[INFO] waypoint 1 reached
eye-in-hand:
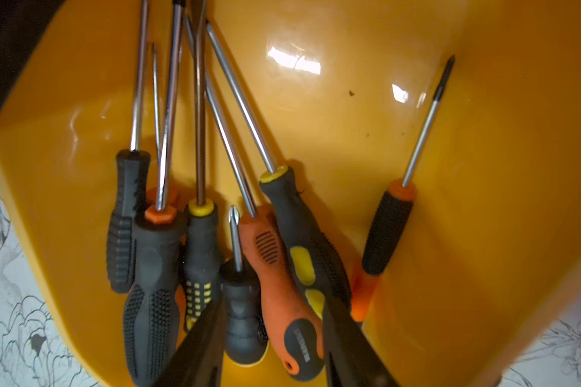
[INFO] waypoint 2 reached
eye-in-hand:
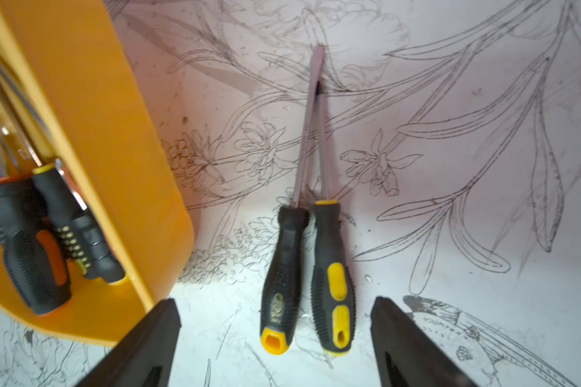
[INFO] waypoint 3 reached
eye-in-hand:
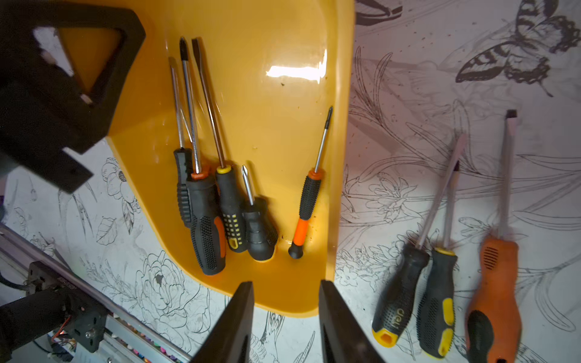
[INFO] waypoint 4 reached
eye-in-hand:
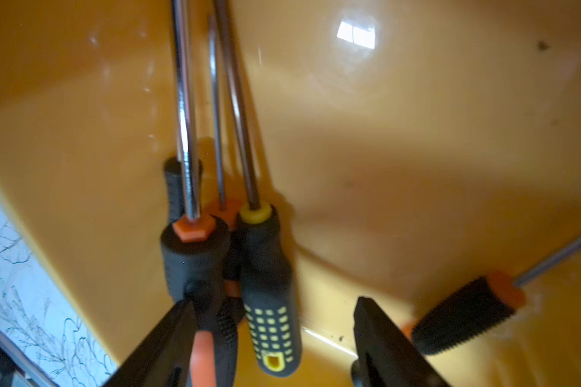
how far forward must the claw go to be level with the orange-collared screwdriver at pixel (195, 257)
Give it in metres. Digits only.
0.005
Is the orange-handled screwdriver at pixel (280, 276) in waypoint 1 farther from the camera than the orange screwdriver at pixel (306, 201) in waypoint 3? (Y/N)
N
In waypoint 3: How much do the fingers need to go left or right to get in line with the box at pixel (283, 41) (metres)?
0.003 to the left
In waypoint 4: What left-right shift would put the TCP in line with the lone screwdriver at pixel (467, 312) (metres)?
0.073 to the right
